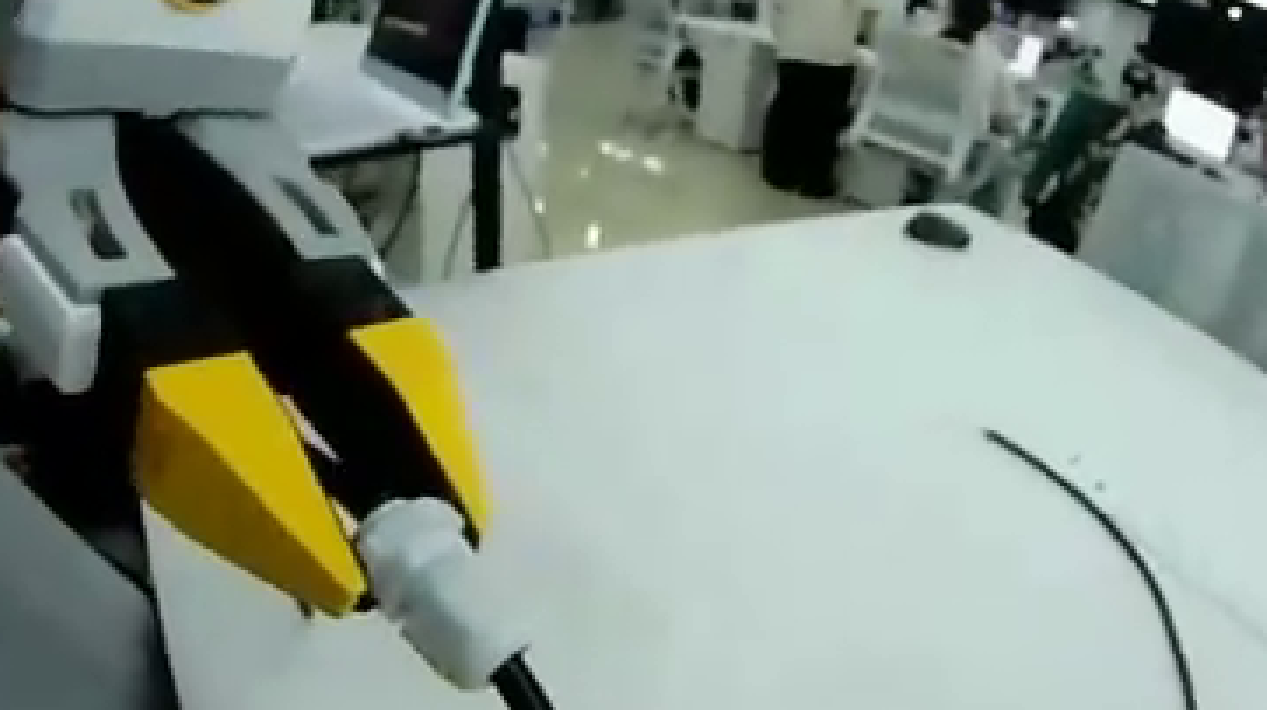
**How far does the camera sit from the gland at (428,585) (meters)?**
0.108 m or so.

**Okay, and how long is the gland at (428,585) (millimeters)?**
Approximately 32 mm.

